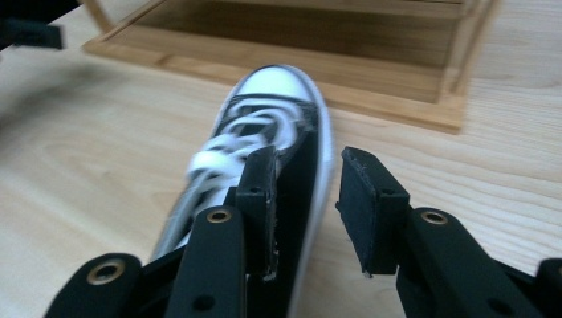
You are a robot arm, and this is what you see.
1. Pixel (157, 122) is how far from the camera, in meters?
roughly 0.279 m
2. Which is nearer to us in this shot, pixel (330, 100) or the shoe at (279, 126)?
the shoe at (279, 126)
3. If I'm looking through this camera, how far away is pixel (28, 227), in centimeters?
roughly 22.3 cm
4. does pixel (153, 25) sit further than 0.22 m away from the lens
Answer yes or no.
yes
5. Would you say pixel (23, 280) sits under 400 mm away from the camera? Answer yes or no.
yes
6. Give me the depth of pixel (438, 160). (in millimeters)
roughly 209 mm
